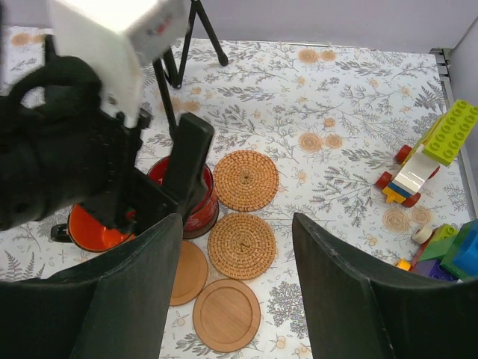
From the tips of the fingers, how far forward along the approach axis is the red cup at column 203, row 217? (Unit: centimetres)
13.6 cm
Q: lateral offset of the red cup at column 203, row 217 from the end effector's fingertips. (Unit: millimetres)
left by 47 mm
